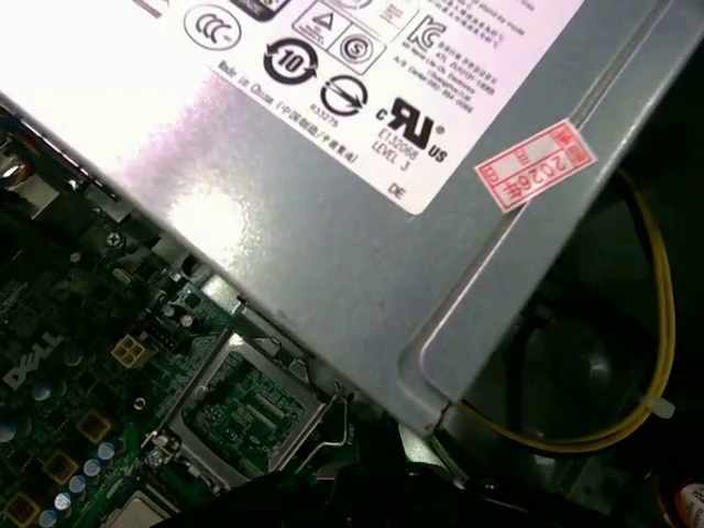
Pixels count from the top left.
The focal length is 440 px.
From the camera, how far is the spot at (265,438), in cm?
17.8 centimeters, roughly.
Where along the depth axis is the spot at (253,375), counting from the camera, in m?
Close to 0.184 meters.
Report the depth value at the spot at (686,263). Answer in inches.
It's 5.5 inches away.
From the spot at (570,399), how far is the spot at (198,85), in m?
Roughly 0.208 meters.
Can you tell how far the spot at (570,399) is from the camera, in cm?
About 20.1 centimeters.
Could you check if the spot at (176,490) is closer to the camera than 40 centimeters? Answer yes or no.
Yes.
